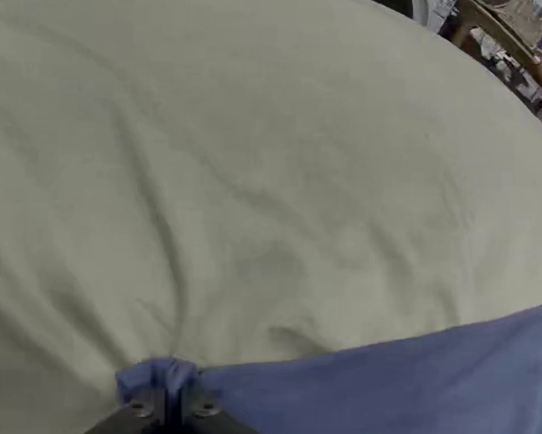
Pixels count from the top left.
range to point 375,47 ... 38.6 centimeters
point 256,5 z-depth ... 32.4 centimeters
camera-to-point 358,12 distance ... 52.5 centimeters
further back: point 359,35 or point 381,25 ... Point 381,25
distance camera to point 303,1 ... 41.7 centimeters
